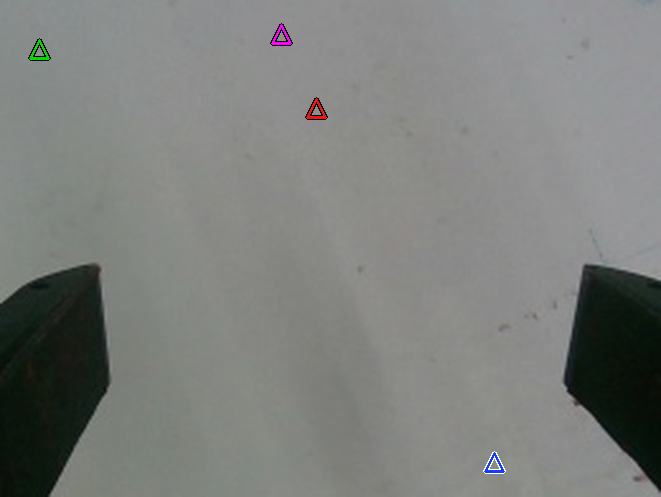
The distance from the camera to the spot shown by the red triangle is 8.2 inches.
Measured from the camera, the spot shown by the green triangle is 7.9 inches away.
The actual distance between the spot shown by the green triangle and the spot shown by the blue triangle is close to 9.0 inches.
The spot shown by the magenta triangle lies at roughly 8.2 inches from the camera.
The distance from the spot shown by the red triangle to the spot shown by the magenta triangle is 1.2 inches.
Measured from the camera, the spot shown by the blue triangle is 8.2 inches away.
